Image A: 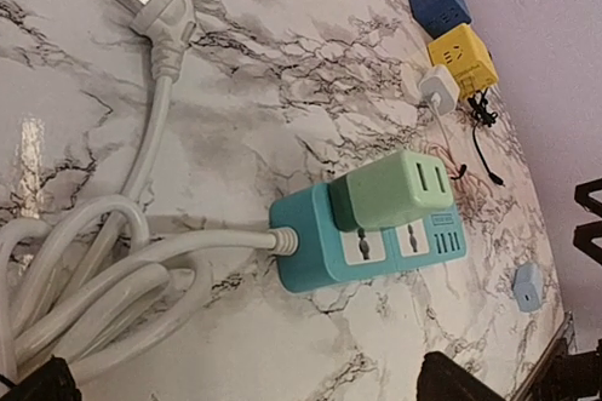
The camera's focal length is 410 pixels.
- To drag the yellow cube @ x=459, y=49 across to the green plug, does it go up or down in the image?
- down
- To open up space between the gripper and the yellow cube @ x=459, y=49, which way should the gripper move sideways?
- left
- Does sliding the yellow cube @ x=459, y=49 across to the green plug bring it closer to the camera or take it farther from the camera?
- closer
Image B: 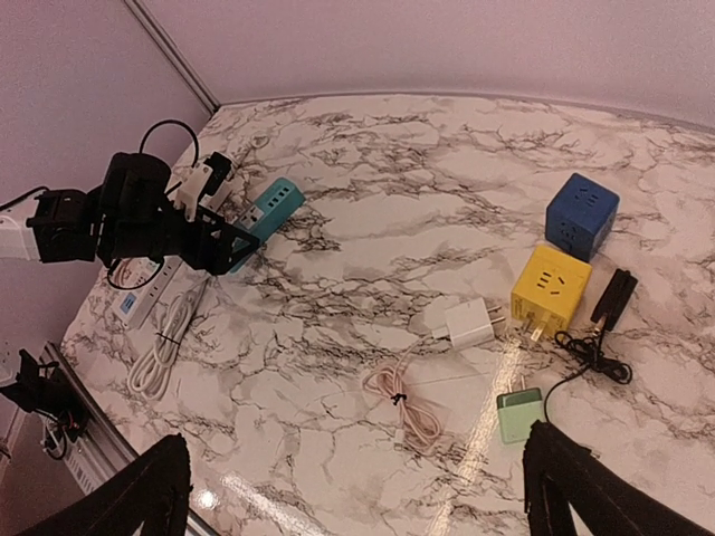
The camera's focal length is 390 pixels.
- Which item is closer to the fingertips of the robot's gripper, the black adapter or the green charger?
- the green charger
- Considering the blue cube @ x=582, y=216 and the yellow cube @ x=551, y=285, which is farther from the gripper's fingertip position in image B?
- the blue cube
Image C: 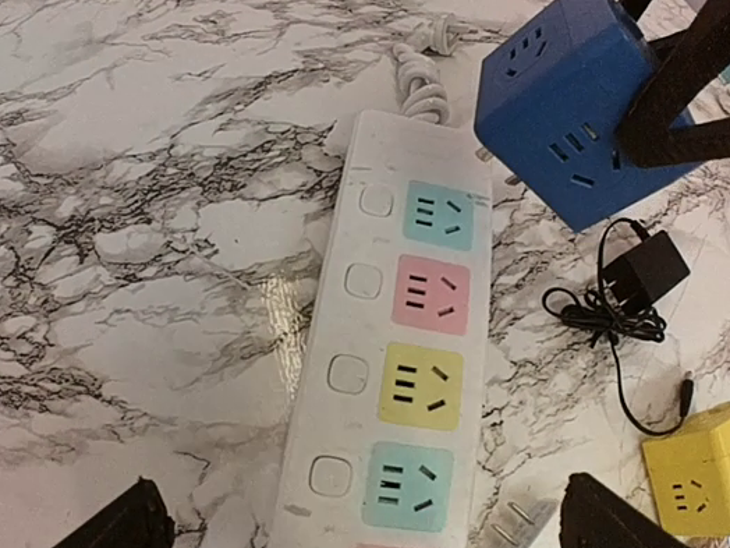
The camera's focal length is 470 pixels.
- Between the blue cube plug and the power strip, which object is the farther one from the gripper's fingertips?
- the blue cube plug
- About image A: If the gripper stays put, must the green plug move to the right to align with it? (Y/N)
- N
